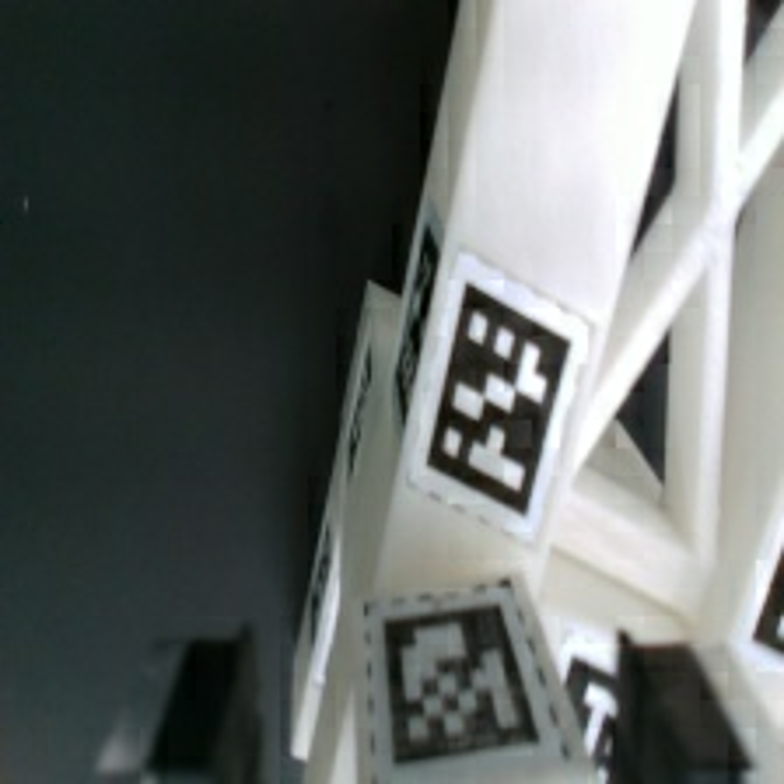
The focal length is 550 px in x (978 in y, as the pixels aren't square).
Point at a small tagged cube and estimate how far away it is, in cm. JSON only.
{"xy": [460, 684], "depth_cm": 8.5}
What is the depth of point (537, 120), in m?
0.090
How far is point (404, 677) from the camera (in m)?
0.086
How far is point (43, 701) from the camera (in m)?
0.211
